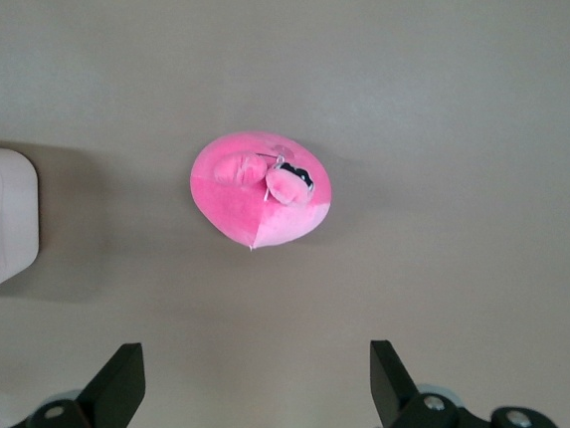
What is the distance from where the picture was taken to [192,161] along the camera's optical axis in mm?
592

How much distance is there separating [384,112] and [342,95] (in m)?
0.067

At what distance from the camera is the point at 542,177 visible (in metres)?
0.575

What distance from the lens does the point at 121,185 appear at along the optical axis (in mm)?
604

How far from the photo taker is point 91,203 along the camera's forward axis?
611mm

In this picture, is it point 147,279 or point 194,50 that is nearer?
point 194,50

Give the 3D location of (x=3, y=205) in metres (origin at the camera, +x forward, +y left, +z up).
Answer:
(0.507, 0.376, 0.011)

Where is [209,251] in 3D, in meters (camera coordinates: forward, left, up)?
(0.619, 0.121, -0.060)

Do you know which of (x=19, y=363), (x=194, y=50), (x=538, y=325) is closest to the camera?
(x=194, y=50)

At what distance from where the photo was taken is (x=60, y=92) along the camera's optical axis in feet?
1.901

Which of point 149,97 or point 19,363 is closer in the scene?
point 149,97

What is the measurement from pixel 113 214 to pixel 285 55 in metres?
0.364

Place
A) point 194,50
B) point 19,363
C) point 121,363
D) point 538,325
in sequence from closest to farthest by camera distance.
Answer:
point 121,363 < point 194,50 < point 538,325 < point 19,363

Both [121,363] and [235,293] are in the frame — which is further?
[235,293]

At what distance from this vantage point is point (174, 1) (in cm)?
54.9

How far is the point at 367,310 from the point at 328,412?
199mm

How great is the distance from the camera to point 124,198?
1.993 feet

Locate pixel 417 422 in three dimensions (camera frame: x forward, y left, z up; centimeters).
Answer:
(9.8, -3.4, -5.3)

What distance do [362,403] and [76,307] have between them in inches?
20.20

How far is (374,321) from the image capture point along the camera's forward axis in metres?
0.630

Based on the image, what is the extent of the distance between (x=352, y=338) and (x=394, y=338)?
0.068 m

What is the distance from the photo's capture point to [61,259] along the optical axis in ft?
2.069

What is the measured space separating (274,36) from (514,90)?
0.358 m
